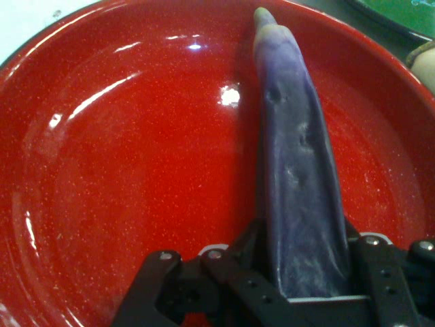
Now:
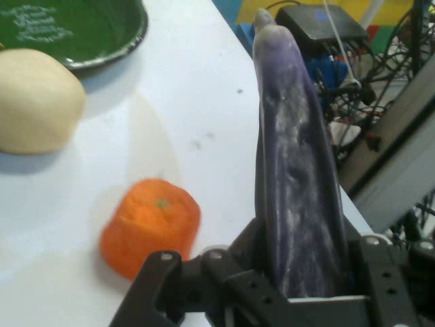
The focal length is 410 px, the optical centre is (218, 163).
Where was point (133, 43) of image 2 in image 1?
out of view
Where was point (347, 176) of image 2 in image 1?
out of view
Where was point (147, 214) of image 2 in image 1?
out of view
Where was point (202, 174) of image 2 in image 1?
out of view
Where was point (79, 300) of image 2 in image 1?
out of view
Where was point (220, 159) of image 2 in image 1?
out of view
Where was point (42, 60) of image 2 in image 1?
out of view
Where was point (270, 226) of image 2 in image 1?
moved
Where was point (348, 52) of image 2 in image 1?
out of view
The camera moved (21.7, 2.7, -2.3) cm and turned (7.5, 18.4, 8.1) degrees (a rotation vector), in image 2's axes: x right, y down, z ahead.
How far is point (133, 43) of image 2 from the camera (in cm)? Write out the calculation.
Same point in image 1: out of view, so can't triangulate
Estimated depth ≈ 39.6 cm
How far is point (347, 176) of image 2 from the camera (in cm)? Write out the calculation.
Same point in image 1: out of view, so can't triangulate
Estimated depth ≈ 67.1 cm
